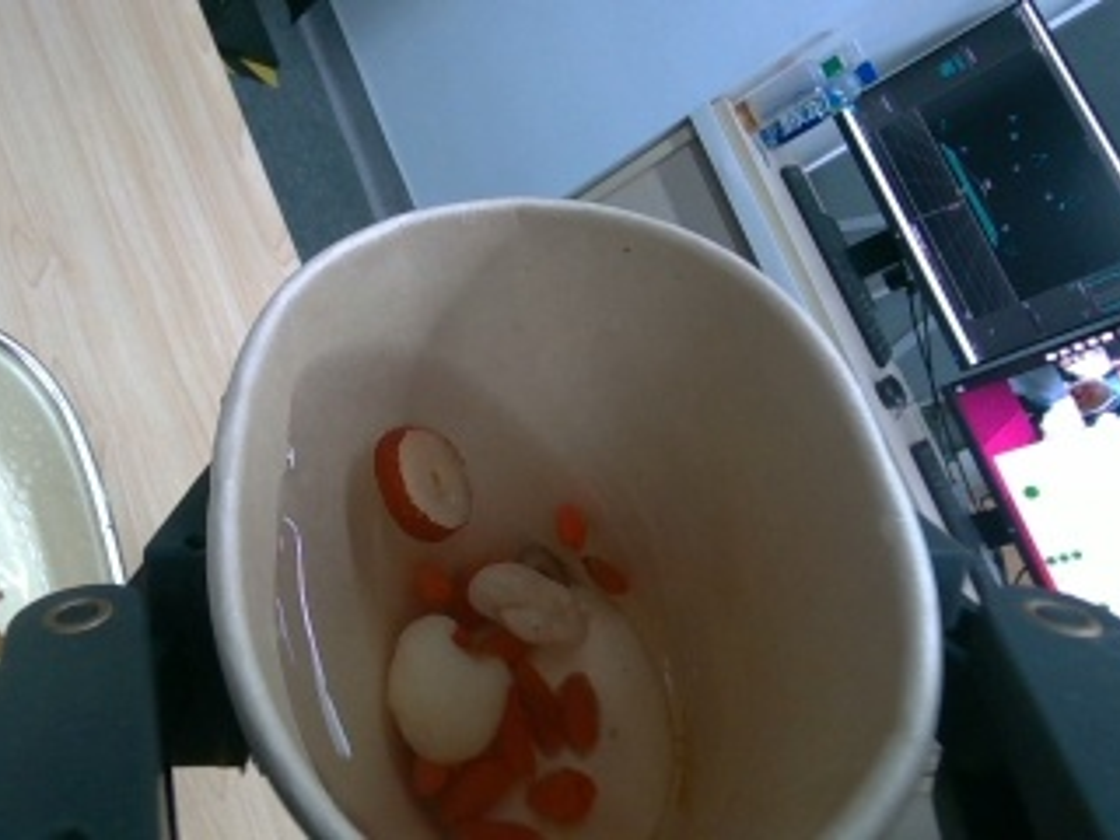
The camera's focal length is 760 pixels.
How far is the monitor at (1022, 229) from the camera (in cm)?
144.2
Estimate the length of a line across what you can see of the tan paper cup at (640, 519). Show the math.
True span ≈ 6.8 cm
Endpoints: (211, 516), (915, 521)
Apparent span = sqrt((915 - 211)^2 + (521 - 516)^2) = 704 px
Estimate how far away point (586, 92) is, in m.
1.445
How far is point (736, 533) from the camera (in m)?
0.097
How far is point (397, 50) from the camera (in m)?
1.677
